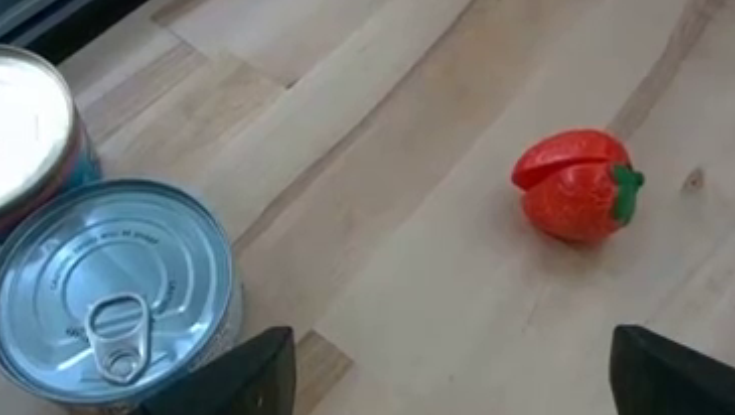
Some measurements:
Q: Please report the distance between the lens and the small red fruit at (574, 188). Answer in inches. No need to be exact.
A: 10 in
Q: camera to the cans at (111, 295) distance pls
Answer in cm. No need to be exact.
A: 23 cm
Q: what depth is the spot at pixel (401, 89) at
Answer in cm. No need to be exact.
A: 32 cm
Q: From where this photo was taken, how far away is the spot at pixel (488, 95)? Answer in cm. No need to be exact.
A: 32 cm
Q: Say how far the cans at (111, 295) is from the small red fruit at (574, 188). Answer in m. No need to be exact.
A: 0.17 m
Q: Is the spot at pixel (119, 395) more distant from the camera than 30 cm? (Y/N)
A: N
